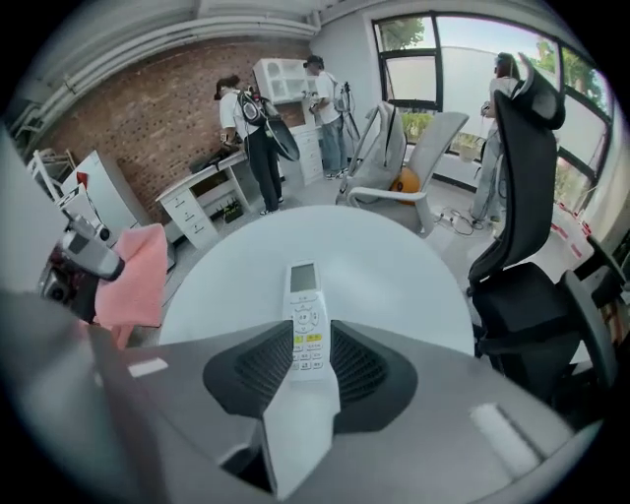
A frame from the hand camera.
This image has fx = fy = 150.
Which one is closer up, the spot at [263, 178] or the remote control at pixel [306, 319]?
remote control at pixel [306, 319]
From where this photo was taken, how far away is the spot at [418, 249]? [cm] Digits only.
20.6
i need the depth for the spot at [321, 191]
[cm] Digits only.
197.2
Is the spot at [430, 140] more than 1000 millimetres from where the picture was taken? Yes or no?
No.
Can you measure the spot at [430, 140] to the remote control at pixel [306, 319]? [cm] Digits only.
82.5
